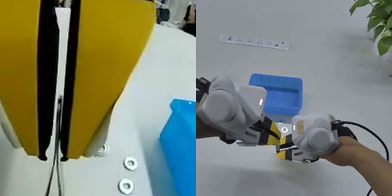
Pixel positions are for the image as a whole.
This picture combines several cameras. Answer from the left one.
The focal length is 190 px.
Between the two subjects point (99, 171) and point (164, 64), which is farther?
point (164, 64)

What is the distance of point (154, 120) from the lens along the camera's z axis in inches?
9.73

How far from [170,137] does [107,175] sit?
82 millimetres

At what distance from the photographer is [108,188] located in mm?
157

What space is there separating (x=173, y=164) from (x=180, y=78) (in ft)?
0.792

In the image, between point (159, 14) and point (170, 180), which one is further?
point (159, 14)

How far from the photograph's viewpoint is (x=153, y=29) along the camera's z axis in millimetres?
659

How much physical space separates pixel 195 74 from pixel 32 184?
42.6 cm

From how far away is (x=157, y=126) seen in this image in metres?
0.238

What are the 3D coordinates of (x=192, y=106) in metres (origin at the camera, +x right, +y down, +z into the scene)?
(0.111, 0.006, 0.201)

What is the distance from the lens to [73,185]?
152 mm

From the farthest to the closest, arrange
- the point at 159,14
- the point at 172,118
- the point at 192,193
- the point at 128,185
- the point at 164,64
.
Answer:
the point at 159,14 → the point at 164,64 → the point at 172,118 → the point at 128,185 → the point at 192,193

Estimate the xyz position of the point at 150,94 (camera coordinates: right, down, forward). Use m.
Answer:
(0.084, -0.007, 0.295)

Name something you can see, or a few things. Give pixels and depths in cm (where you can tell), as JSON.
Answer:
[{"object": "small flat silver metal washers", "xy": [126, 186], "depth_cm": 16.2}, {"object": "slim silver metal tweezers", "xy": [53, 167]}]

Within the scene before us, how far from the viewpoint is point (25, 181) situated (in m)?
0.144

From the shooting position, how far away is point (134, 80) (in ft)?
1.041

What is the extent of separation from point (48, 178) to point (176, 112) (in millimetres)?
142

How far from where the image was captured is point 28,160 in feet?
0.528
